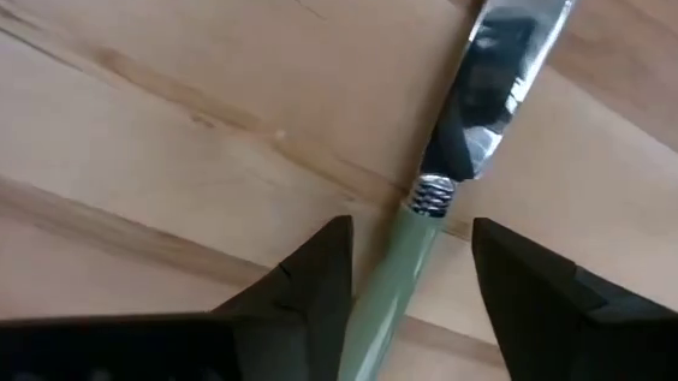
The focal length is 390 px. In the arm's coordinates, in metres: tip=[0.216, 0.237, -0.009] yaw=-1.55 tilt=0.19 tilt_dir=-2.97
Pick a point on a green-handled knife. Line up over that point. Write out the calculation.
Green-handled knife: at (474, 106)
Spot straight below the gripper: (422, 230)
Gap right in the image ≈ 0.010 m
Gap up in the image ≈ 0.038 m
Image right, in the arm's axes = (cos(yaw), sin(yaw)) = (cos(-1.55), sin(-1.55)) = (0.021, -1.000)
Image up, in the arm's axes = (-sin(yaw), cos(yaw)) = (1.000, 0.021)
Move = gap right × image right + gap up × image up = 0.010 × (0.021, -1.000) + 0.038 × (1.000, 0.021) = (0.038, -0.009) m
Target = tip + move = (0.216, 0.237) + (0.038, -0.009) = (0.254, 0.228) m
Distance to move = √(0.038² + (-0.009)²) = 0.039 m
Lined up already (within 0.02 m)? 0.039 ≥ 0.02, so no
